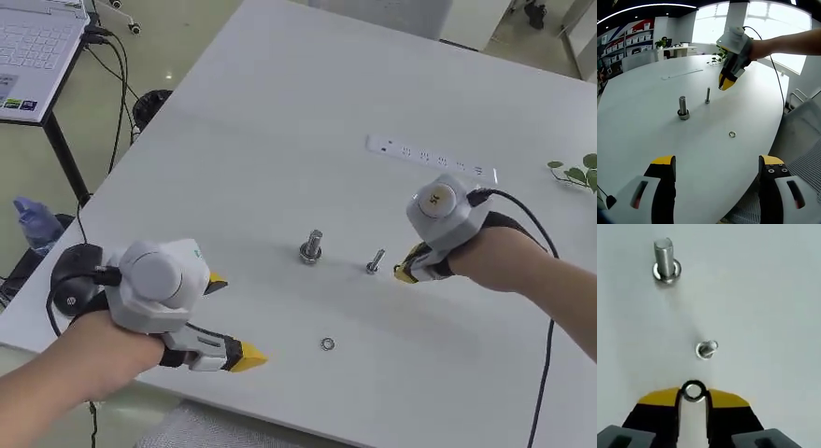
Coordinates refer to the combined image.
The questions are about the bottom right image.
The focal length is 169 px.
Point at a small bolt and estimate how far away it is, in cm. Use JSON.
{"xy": [706, 349], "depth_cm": 19.1}
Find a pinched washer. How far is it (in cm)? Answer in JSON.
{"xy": [693, 391], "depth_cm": 12.4}
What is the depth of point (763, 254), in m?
0.235
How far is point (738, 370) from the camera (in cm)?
18.5
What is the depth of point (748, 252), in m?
0.234
